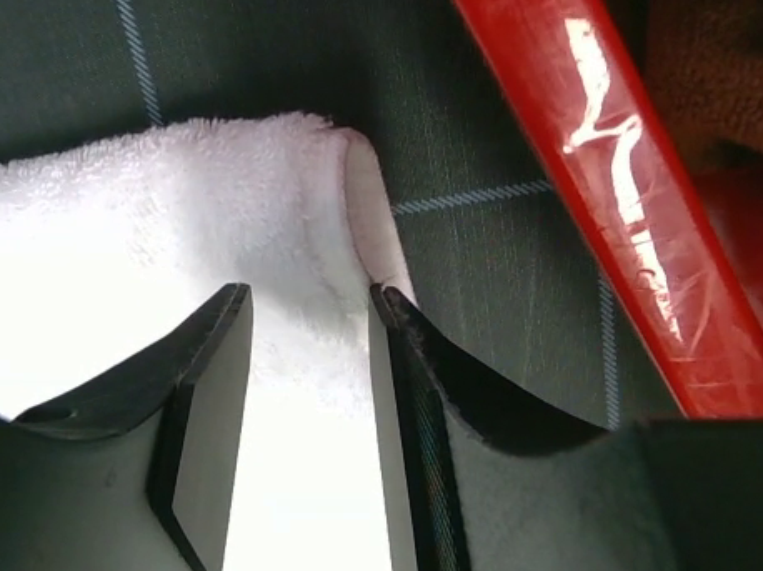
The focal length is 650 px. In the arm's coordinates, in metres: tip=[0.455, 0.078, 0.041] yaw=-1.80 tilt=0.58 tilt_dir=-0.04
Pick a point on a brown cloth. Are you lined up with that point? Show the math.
Brown cloth: at (743, 60)
Going straight down, the gripper lands at: (311, 291)
Offset right in the picture: about 0.067 m
Offset up in the picture: about 0.057 m
Picture right, in the arm's axes = (cos(yaw), sin(yaw)) = (cos(-1.80), sin(-1.80)) = (-0.227, -0.974)
Picture up, in the arm's axes = (-sin(yaw), cos(yaw)) = (0.974, -0.227)
Move = offset right * picture right + offset up * picture up = 0.067 * (-0.227, -0.974) + 0.057 * (0.974, -0.227) = (0.040, -0.078) m
Target = tip + move = (0.455, 0.078) + (0.040, -0.078) = (0.495, 0.000) m
Distance to move = sqrt(0.040^2 + (-0.078)^2) = 0.088 m
Lined up (within 0.02 m)? 0.088 >= 0.02, so no
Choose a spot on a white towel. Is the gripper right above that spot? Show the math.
White towel: at (0, 283)
Going straight down, the gripper lands at: (311, 291)
Offset right in the picture: about -0.085 m
Offset up in the picture: about -0.005 m
Picture right, in the arm's axes = (cos(yaw), sin(yaw)) = (cos(-1.80), sin(-1.80)) = (-0.227, -0.974)
Picture up, in the arm's axes = (-sin(yaw), cos(yaw)) = (0.974, -0.227)
Move = offset right * picture right + offset up * picture up = -0.085 * (-0.227, -0.974) + (-0.005) * (0.974, -0.227) = (0.014, 0.084) m
Target = tip + move = (0.455, 0.078) + (0.014, 0.084) = (0.469, 0.162) m
Distance to move = sqrt(0.014^2 + 0.084^2) = 0.085 m
Lined up (within 0.02 m)? 0.085 >= 0.02, so no
